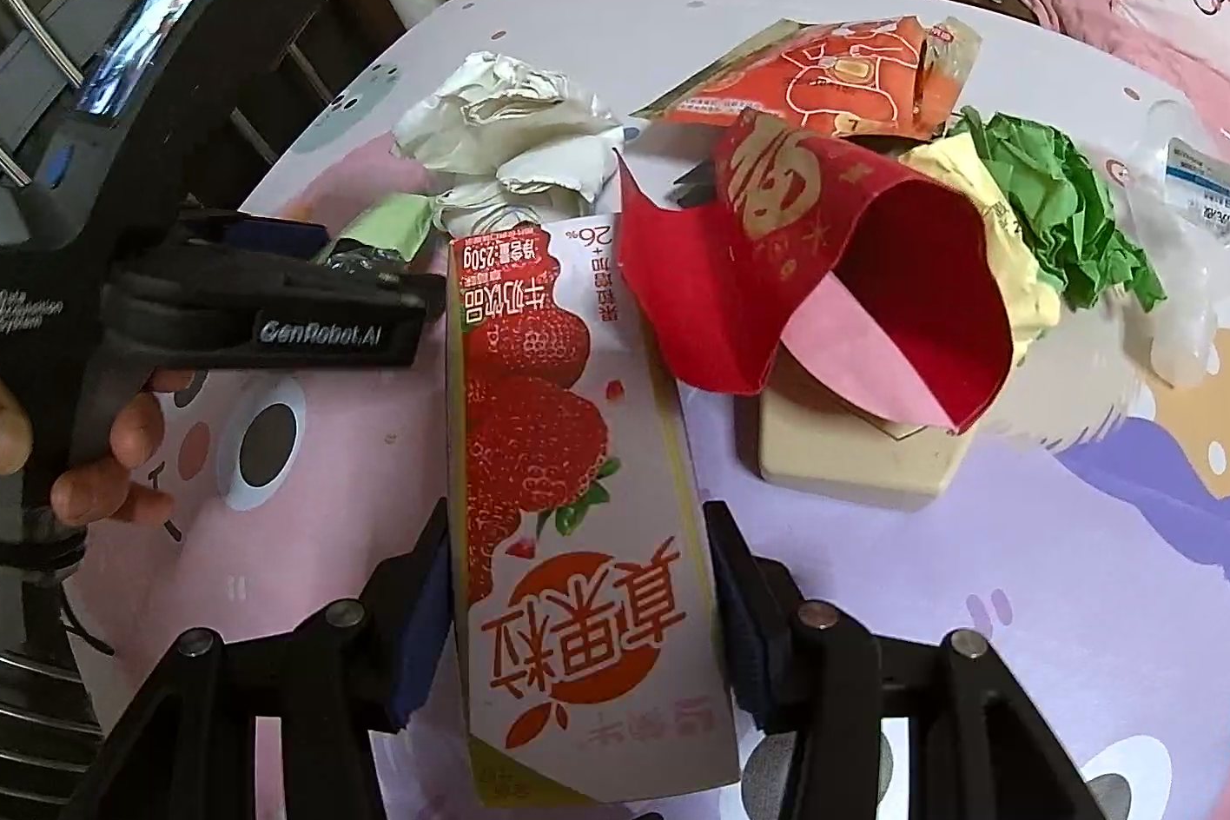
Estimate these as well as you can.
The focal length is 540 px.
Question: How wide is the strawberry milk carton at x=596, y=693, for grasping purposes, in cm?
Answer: 5.0 cm

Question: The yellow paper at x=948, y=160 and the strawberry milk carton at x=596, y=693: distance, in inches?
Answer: 5.7 in

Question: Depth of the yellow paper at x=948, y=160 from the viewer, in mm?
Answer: 105 mm

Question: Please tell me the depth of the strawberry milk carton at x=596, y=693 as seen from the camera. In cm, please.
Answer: 8.6 cm

